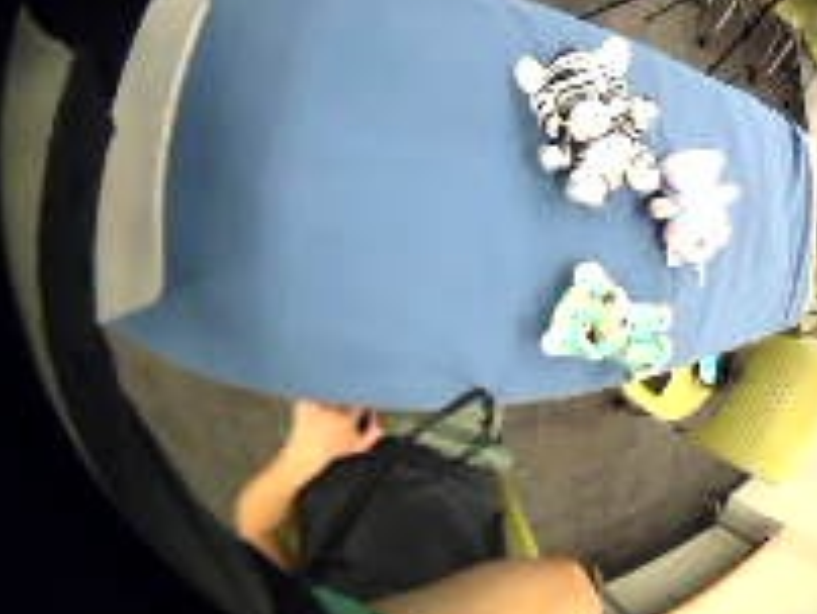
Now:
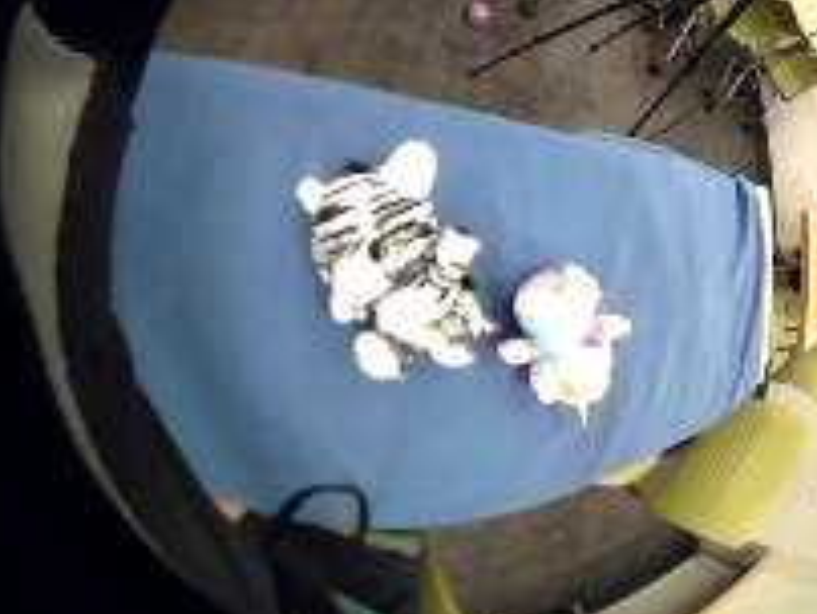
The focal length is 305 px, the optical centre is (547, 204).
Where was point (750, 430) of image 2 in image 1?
[790, 365]
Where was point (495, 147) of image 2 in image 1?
[638, 64]
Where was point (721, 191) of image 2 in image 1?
[783, 134]
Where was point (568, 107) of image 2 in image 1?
hidden
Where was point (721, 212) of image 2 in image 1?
[783, 149]
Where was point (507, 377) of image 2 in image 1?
[647, 236]
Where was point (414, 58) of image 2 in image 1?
hidden
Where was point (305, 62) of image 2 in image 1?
hidden
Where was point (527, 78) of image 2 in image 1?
hidden
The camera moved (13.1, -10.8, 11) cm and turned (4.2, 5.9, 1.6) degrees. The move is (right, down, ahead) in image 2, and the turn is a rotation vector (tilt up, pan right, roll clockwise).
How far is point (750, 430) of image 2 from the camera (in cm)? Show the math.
Match in image 1: (790, 365)
Lens distortion: too large to triangulate
Depth by eye ~ 67.0 cm
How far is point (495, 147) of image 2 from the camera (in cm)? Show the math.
Match in image 1: (638, 64)
Lens distortion: too large to triangulate
Depth by eye ~ 30.0 cm
